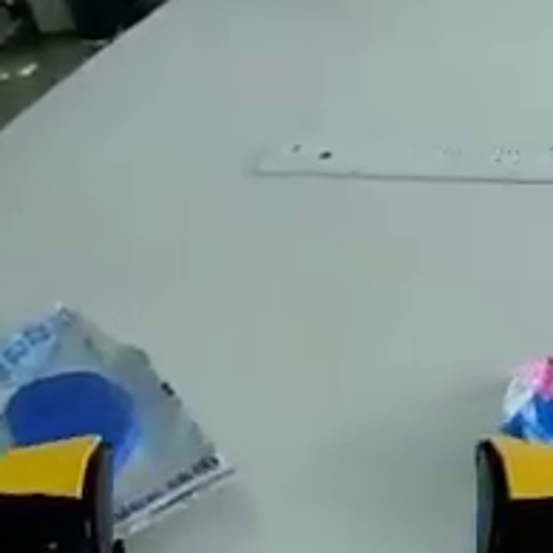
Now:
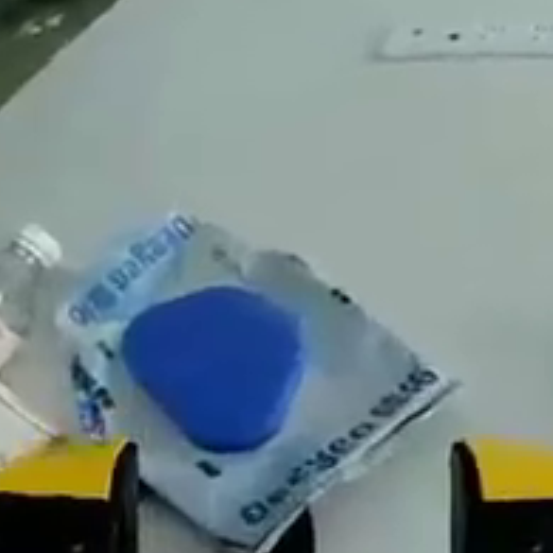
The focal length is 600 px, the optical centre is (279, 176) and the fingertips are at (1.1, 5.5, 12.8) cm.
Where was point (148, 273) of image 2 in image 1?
[34, 353]
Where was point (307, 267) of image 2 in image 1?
[149, 363]
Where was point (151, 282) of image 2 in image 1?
[36, 360]
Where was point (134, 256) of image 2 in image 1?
[25, 338]
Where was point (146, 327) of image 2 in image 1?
[26, 397]
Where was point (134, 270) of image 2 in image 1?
[23, 350]
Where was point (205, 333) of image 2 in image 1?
[67, 407]
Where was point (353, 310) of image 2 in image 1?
[174, 401]
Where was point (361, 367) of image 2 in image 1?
[174, 447]
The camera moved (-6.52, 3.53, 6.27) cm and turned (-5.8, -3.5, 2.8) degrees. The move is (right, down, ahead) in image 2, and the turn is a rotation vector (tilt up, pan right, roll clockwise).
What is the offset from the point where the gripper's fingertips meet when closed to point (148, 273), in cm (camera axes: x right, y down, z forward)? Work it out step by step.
Same point in image 1: (34, 353)
Lens distortion: too large to triangulate
Depth by eye ≈ 33.4 cm
Right of the camera ≈ -7.5 cm
Down from the camera ≈ 5.6 cm
From the fingertips = (right, down, depth) − fingertips = (-7.5, 5.6, 33.4) − (1.1, 5.5, 12.8) = (-8.6, 0.1, 20.6) cm
Would the fingertips close on that exact spot? no
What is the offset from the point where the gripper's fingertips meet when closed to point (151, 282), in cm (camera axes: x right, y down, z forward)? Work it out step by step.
Same point in image 1: (36, 360)
Lens distortion: too large to triangulate
Depth by eye ≈ 33.2 cm
Right of the camera ≈ -7.3 cm
Down from the camera ≈ 6.0 cm
From the fingertips = (right, down, depth) − fingertips = (-7.3, 6.0, 33.2) − (1.1, 5.5, 12.8) = (-8.4, 0.5, 20.4) cm
Would the fingertips close on that exact spot? no
